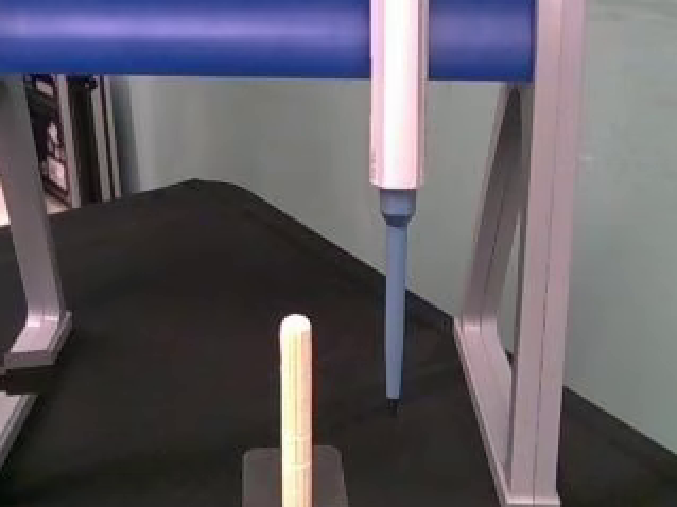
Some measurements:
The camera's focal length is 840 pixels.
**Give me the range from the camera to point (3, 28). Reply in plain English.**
Close to 36.6 centimeters.

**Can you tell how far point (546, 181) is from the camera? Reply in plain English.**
Its depth is about 38.8 centimeters.

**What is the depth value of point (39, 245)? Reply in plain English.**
It's roughly 50.1 centimeters from the lens.

